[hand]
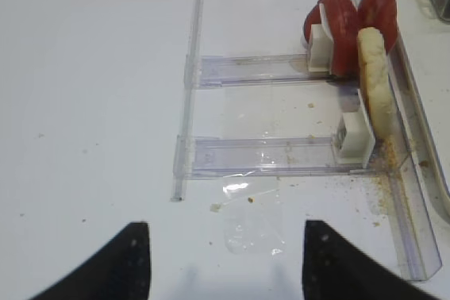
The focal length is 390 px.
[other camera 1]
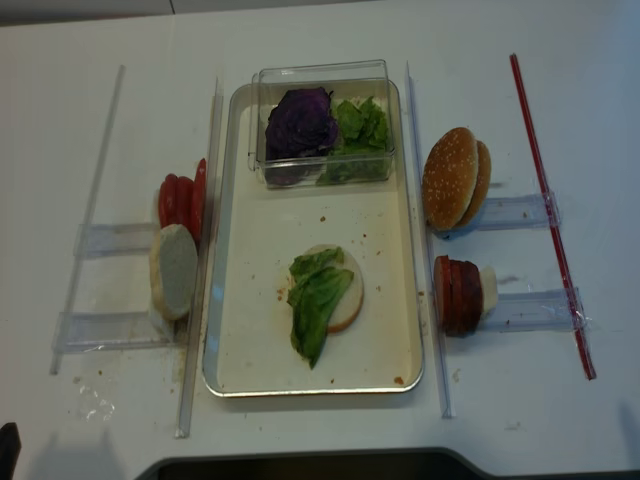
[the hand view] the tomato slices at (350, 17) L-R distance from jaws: Right 10.9 centimeters.
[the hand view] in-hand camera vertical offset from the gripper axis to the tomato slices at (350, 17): Up 6.0 centimeters.
